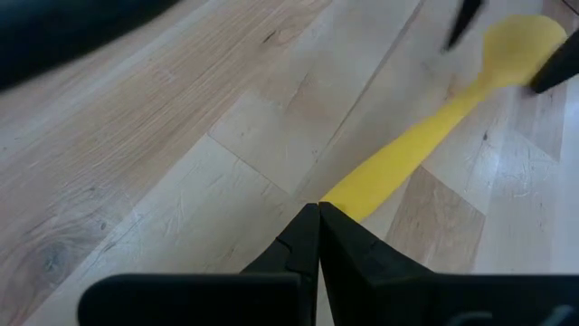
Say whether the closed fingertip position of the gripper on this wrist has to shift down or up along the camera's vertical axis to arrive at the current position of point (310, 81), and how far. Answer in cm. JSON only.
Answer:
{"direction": "up", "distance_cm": 6.0}

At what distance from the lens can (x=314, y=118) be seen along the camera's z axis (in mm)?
137

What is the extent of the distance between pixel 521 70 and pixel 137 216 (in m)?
0.197

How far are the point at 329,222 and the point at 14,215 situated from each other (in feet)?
0.316

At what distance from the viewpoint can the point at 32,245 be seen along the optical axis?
0.088 metres

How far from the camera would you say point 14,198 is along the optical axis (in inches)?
3.55

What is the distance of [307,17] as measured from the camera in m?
0.157

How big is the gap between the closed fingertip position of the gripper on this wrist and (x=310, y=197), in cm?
1.4

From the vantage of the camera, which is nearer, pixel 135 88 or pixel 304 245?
pixel 304 245

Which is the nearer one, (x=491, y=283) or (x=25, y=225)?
(x=491, y=283)

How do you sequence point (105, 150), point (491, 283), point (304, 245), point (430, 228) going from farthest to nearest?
point (430, 228)
point (105, 150)
point (304, 245)
point (491, 283)

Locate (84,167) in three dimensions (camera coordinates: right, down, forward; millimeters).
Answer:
(-71, 0, 99)

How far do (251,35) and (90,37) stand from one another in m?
0.067

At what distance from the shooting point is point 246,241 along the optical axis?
10.8 cm

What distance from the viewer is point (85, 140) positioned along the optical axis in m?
0.102

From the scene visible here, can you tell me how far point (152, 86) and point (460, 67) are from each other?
0.596 feet

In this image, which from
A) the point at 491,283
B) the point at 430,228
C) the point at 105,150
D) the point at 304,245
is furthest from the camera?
the point at 430,228

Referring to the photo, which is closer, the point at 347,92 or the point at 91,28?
the point at 91,28

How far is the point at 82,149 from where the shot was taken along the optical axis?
0.101 metres

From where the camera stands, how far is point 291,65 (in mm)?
143

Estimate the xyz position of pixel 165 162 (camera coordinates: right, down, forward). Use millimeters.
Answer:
(-47, -1, 108)

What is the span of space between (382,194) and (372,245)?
0.208 feet

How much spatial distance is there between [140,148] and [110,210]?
2.4 cm

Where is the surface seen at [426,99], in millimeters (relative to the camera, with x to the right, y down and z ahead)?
(77, -38, 166)

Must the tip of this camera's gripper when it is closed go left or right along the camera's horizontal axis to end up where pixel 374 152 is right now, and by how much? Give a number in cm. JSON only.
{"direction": "right", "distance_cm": 3.0}

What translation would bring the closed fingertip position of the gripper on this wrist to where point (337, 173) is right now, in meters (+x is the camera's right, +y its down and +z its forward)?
(0.011, -0.016, 0.021)

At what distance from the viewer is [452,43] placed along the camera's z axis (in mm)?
141
